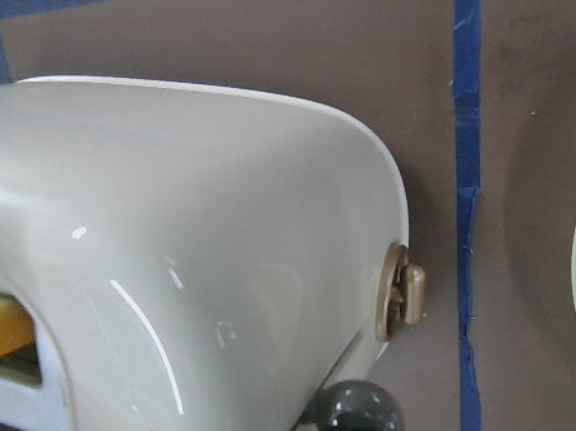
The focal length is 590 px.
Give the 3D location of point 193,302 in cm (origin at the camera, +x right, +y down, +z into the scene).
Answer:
(-2.1, 1.9, 12.9)

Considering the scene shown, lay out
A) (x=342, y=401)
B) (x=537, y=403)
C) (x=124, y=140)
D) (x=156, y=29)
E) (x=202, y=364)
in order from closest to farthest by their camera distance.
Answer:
1. (x=202, y=364)
2. (x=342, y=401)
3. (x=124, y=140)
4. (x=537, y=403)
5. (x=156, y=29)

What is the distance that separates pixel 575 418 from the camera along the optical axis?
0.856 feet

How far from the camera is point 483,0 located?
22.8cm

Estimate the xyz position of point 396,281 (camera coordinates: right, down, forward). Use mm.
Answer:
(41, 25, 223)

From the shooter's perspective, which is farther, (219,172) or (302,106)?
(302,106)

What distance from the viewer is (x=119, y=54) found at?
0.982 feet

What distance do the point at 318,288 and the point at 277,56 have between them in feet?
0.452

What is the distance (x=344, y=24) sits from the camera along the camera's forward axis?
25.2 centimetres

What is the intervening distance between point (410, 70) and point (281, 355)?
0.148 meters

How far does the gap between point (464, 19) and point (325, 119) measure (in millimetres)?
67

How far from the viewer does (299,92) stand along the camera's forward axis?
26.8 cm

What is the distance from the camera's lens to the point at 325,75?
261 millimetres

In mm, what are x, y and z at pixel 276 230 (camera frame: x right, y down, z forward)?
(-3, 4, 157)

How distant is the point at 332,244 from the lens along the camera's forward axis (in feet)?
0.587

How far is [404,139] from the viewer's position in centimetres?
25.5

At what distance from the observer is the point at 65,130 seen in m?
0.184

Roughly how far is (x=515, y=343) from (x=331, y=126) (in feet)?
0.429

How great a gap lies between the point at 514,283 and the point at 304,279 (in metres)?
0.134

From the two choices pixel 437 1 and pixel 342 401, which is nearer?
pixel 342 401

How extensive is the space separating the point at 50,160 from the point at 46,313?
0.042 metres

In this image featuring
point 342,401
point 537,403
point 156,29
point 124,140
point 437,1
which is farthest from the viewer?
point 156,29

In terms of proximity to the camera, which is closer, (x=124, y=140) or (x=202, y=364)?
(x=202, y=364)
